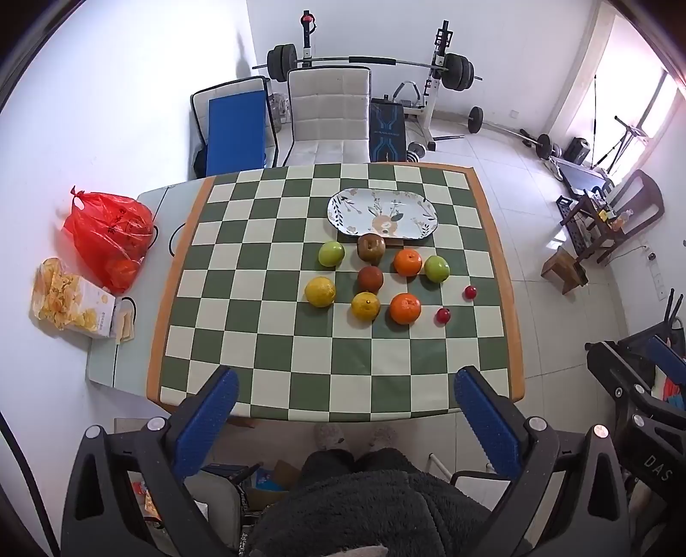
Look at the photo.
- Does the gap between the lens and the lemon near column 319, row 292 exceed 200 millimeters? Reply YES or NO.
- YES.
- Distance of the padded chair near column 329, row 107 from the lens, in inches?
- 42.6 inches.
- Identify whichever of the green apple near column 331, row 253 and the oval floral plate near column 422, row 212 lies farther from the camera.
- The oval floral plate.
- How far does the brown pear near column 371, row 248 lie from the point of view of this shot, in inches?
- 21.9 inches.
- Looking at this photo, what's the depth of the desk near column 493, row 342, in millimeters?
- 527 millimeters.
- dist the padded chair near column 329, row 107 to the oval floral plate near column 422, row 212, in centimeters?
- 87.4 centimeters.
